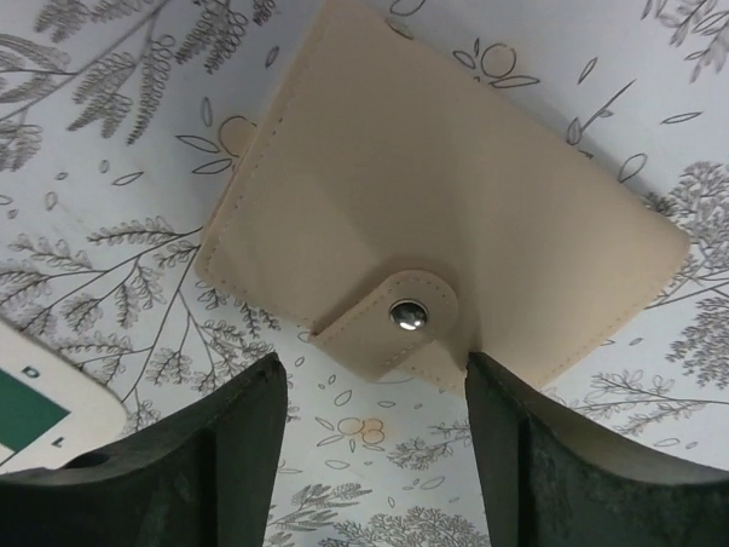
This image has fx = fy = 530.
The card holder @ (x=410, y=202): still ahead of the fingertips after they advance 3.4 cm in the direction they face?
no
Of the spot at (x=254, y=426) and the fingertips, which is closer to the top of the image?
the fingertips
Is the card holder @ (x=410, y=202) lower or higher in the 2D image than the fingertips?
higher
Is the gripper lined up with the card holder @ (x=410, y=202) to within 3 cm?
no
